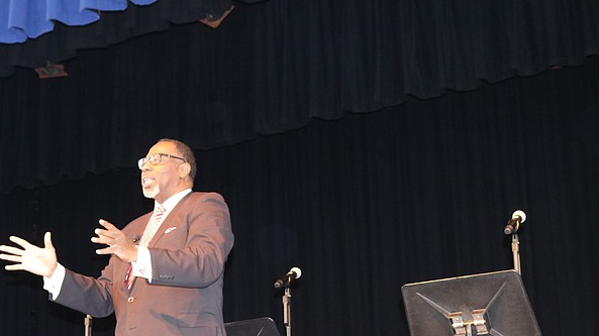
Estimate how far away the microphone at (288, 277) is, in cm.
488.7
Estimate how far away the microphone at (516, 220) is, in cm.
404.1
